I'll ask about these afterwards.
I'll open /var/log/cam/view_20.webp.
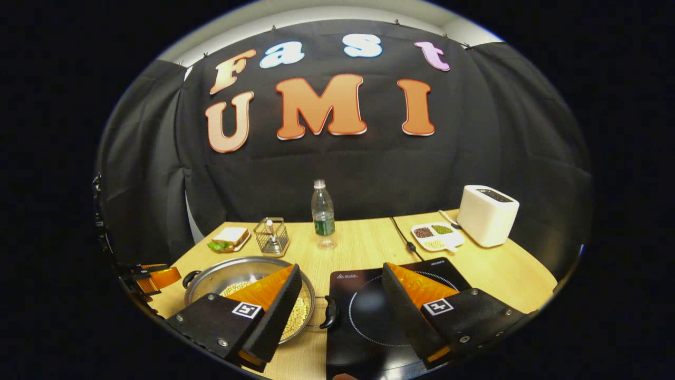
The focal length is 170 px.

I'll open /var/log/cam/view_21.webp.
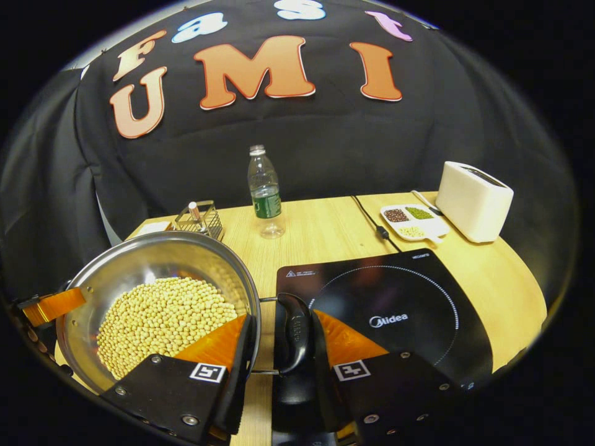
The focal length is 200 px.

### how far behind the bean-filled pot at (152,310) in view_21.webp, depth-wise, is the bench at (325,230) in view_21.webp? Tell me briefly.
28.6 cm, approximately.

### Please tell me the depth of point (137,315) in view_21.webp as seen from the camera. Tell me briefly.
16.3 cm or so.

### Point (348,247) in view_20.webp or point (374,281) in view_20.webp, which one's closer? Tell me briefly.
Point (374,281) in view_20.webp, I think.

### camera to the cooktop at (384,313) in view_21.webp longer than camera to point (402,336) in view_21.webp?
yes

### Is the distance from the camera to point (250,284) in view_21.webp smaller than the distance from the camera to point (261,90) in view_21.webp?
yes

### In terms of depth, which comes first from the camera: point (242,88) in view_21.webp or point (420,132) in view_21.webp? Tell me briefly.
point (242,88) in view_21.webp

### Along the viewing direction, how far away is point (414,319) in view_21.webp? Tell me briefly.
Maybe 18.2 cm.

